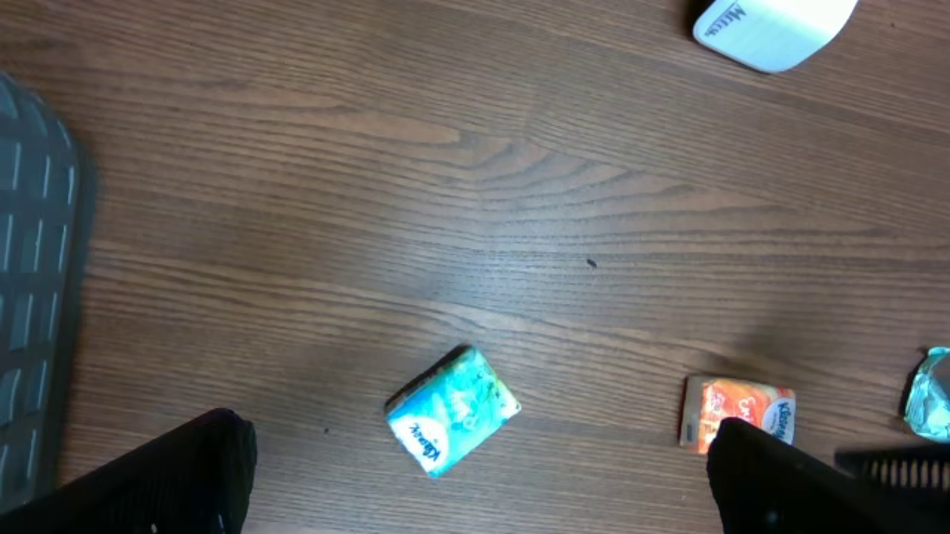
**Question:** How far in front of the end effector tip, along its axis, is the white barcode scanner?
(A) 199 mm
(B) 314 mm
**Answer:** B

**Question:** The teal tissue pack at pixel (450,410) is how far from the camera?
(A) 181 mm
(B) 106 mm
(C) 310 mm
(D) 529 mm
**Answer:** C

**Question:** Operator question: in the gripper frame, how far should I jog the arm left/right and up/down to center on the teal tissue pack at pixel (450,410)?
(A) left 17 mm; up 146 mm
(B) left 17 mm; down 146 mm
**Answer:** B

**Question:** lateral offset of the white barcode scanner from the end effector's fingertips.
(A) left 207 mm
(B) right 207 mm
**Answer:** B

